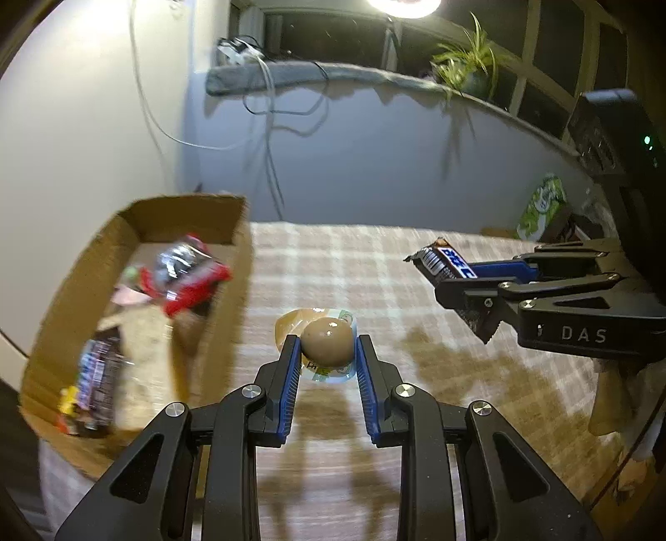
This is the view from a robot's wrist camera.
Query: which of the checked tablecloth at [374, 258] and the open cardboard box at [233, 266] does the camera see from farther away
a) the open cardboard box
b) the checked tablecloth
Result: b)
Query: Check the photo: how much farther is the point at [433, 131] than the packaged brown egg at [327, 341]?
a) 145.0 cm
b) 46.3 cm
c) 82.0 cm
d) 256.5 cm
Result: b)
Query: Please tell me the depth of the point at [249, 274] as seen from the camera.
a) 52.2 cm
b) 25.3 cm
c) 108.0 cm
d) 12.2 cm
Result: b)
